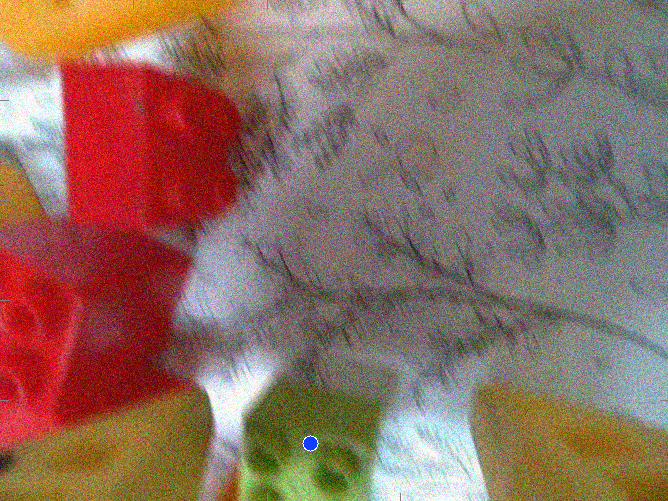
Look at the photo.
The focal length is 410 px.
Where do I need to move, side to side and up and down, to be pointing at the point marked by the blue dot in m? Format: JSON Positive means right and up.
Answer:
{"right_m": -0.007, "up_m": -0.010}
